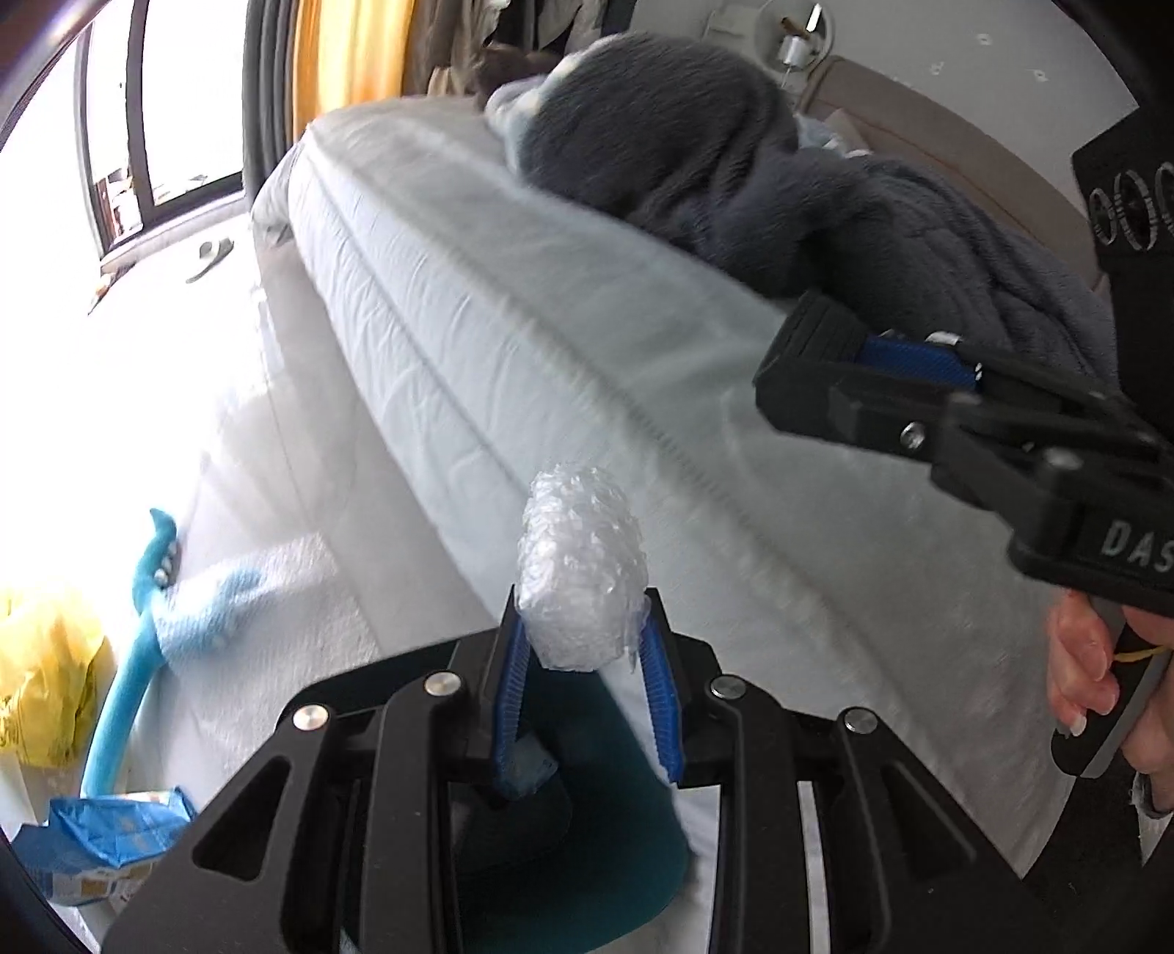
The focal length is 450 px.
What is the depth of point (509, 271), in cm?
23.8
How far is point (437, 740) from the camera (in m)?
0.06
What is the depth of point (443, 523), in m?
0.36
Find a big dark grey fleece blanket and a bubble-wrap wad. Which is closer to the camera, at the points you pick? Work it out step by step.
Big dark grey fleece blanket: at (674, 137), depth ≈ 21.6 cm
Bubble-wrap wad: at (580, 558), depth ≈ 11.0 cm
Depths: 11.0 < 21.6
Closer: bubble-wrap wad
